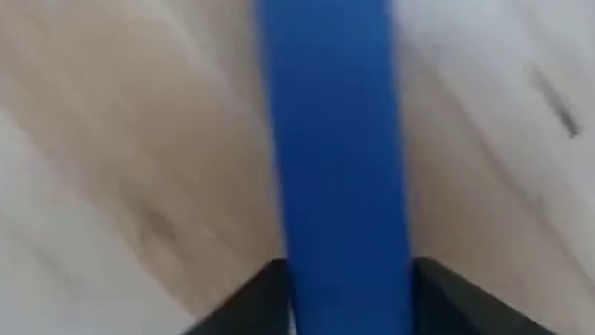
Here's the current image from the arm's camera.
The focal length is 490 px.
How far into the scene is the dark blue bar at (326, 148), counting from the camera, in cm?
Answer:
The dark blue bar at (326, 148) sits about 9.2 centimetres away.
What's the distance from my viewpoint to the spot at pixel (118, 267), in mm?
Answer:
The spot at pixel (118, 267) sits about 114 millimetres away.
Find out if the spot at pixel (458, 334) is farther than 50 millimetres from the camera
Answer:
yes
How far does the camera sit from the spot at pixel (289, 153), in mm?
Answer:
It's roughly 92 millimetres from the lens.
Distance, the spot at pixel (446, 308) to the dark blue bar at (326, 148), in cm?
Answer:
It comes to 3.5 centimetres.
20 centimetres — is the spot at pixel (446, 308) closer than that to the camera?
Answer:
yes
